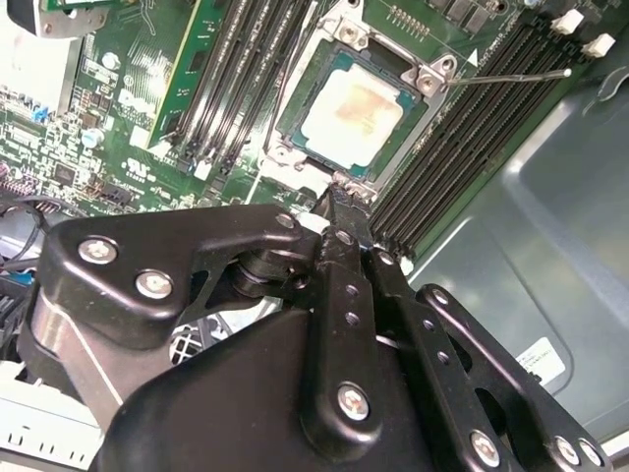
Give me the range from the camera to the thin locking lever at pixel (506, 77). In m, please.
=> Approximately 0.154 m.
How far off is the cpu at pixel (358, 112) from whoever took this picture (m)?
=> Approximately 0.201 m.
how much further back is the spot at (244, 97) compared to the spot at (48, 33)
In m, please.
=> Approximately 0.069 m.
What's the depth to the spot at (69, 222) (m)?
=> Approximately 0.071 m.
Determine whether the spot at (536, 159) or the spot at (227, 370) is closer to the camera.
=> The spot at (227, 370).
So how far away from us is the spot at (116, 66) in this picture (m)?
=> Approximately 0.197 m.
